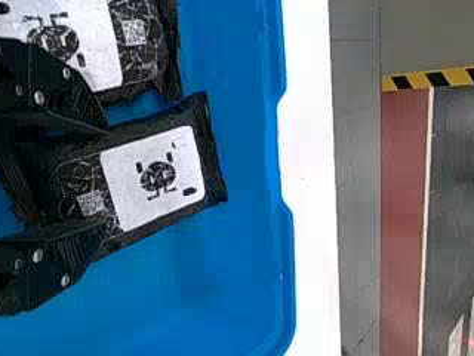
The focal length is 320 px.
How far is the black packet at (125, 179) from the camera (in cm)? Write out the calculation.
True size ~ 13.0 cm
Opposite edges: (18, 203), (217, 160)
Apparent size = sqrt((217 - 18)**2 + (203 - 160)**2) = 204 px
Depth = focal length * true size / apparent size = 320 * 13.0 / 204 = 20.4 cm
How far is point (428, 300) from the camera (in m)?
3.183
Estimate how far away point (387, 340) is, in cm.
259.2
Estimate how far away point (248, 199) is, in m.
0.248
